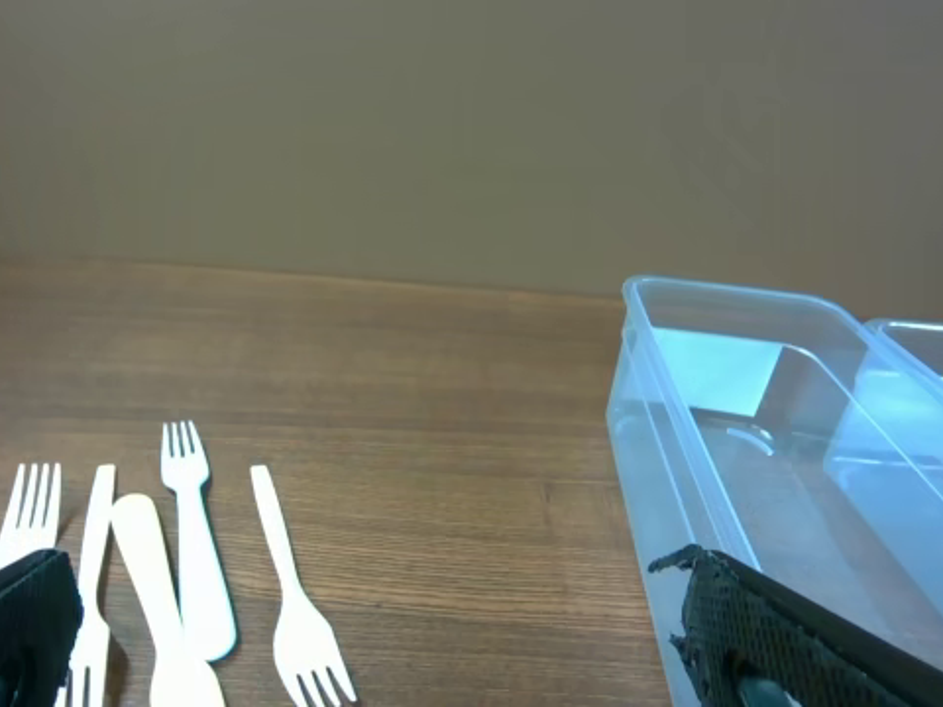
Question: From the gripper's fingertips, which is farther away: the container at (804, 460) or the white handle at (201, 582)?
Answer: The container.

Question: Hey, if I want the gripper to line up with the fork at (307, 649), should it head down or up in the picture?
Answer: Down.

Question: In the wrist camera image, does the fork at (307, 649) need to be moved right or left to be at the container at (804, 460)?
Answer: Right.

